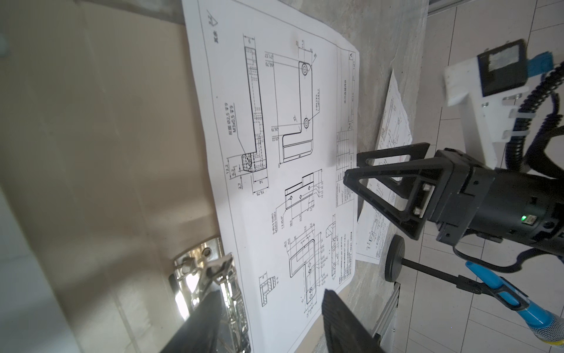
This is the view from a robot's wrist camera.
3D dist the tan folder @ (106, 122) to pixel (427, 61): 70 cm
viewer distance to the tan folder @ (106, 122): 8 cm
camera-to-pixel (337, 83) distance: 20 cm
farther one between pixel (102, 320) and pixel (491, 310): pixel (491, 310)
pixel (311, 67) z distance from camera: 17 cm
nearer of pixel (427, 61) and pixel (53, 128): pixel (53, 128)
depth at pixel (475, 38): 45 cm
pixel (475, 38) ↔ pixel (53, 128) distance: 73 cm
